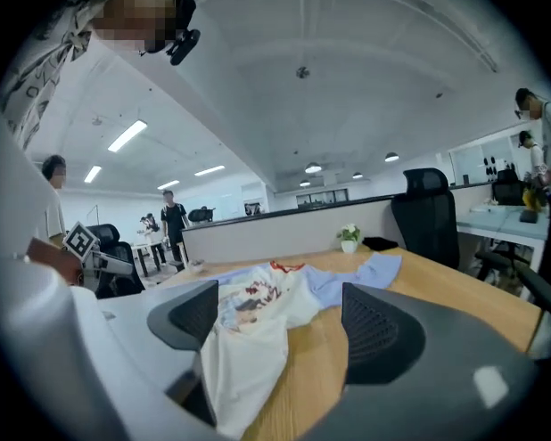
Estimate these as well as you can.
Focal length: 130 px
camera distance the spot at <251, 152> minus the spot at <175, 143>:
-0.66m
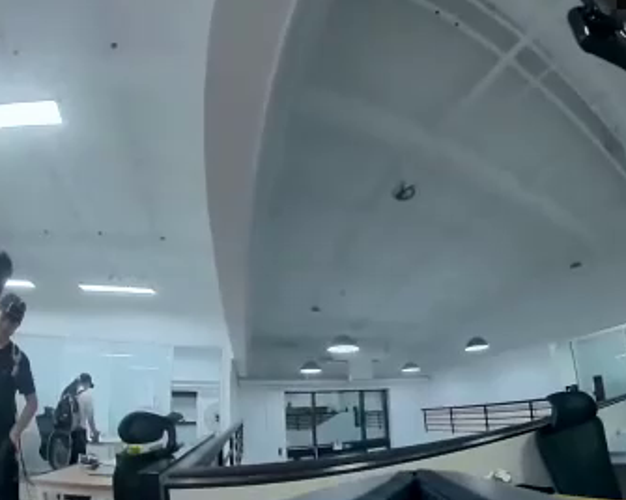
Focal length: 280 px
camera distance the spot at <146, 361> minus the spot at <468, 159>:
1.86m
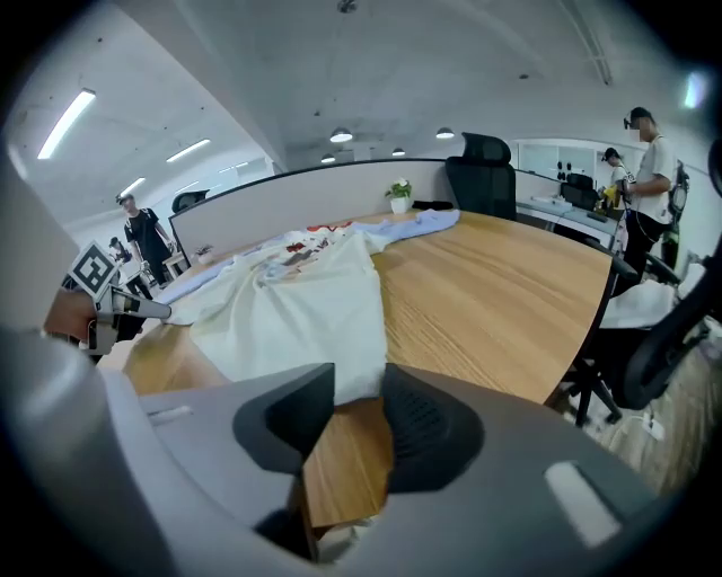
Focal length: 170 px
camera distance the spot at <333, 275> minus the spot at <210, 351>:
0.10m
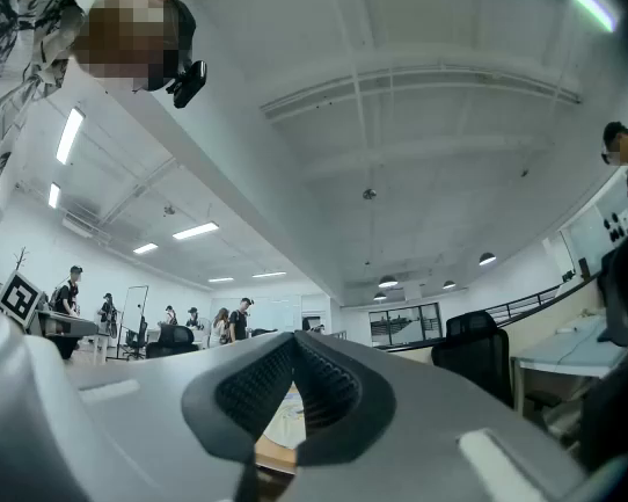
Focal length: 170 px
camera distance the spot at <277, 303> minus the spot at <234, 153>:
4.89m
